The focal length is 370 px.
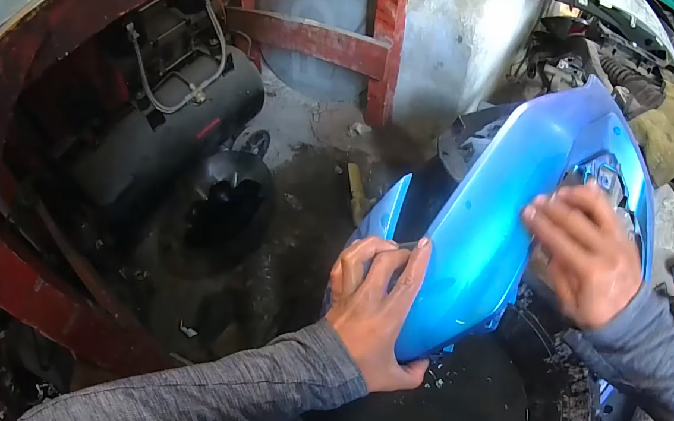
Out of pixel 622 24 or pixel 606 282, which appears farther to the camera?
pixel 622 24

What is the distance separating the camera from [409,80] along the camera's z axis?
85.5 centimetres

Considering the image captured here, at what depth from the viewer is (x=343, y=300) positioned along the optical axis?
302mm

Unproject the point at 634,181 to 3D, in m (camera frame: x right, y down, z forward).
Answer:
(0.336, -0.044, 0.320)

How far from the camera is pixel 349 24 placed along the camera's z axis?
2.691ft

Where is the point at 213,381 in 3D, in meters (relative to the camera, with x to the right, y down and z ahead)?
(-0.095, 0.117, 0.233)

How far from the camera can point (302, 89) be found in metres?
1.066

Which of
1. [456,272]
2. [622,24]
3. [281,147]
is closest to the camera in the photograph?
[456,272]

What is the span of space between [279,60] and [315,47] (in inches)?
9.47

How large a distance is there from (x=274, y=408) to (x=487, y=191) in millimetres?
254

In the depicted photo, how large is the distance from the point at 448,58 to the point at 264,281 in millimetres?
599

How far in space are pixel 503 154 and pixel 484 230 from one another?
2.88 inches

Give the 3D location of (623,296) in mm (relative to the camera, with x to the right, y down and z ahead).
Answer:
(215, 63, 211)

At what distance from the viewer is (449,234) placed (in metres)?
0.305

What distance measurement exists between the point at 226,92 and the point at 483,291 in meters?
0.703

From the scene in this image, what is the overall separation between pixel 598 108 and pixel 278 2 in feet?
2.847

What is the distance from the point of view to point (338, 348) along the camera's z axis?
0.274 m

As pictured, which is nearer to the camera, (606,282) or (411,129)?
(606,282)

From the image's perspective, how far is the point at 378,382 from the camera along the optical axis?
0.277 metres

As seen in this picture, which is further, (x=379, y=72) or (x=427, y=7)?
(x=379, y=72)

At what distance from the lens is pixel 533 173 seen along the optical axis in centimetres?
29.5

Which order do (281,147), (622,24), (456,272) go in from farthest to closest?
(281,147) → (622,24) → (456,272)

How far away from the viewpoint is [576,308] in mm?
229
